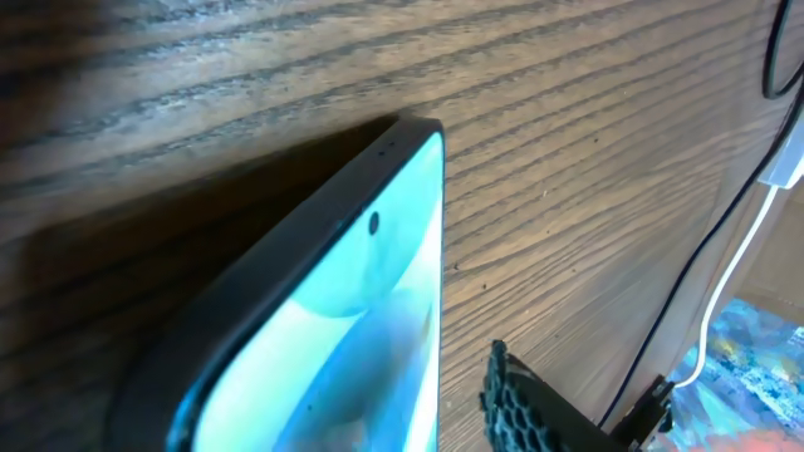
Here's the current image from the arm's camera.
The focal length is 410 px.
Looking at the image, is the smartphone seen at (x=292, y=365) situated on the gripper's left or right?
left

